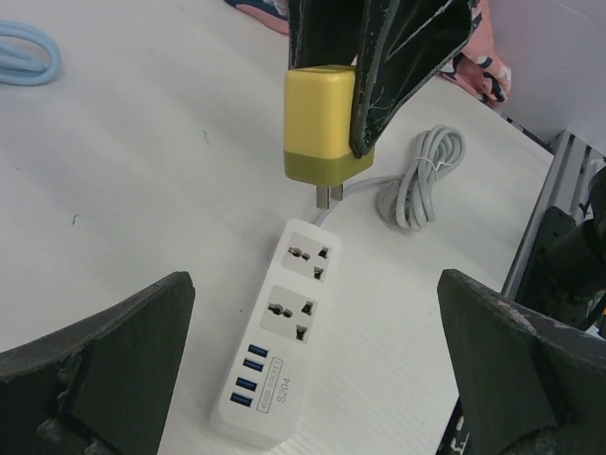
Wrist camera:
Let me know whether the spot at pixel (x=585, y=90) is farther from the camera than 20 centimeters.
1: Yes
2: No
1: Yes
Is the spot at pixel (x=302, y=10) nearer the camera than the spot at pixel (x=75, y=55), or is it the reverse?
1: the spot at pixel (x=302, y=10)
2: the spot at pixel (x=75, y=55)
1: the spot at pixel (x=302, y=10)
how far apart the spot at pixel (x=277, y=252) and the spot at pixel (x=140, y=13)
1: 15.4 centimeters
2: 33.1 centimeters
2: 33.1 centimeters
